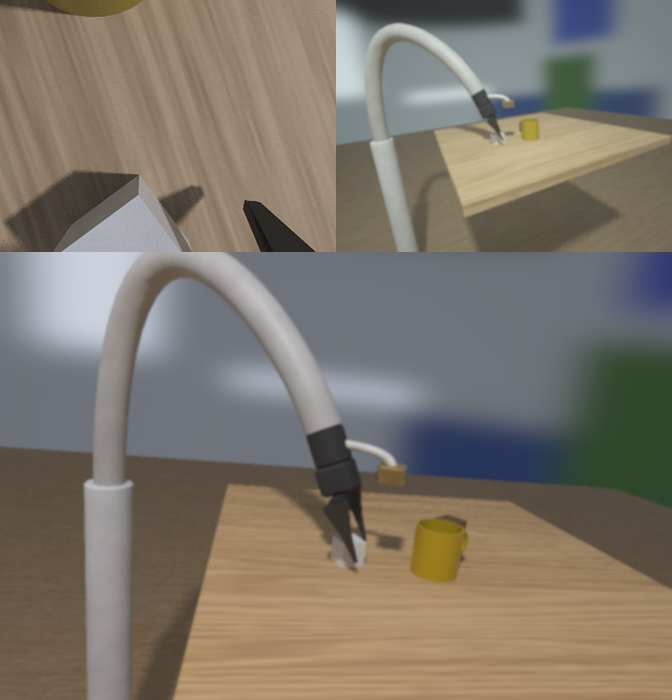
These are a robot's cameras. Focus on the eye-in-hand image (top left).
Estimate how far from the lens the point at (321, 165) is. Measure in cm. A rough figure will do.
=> 14
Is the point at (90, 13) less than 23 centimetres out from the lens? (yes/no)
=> yes
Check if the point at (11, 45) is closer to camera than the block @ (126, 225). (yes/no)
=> no
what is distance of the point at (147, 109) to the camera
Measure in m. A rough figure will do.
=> 0.14
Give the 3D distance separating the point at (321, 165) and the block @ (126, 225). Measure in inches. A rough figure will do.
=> 4
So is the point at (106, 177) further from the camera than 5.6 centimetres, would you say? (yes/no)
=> yes
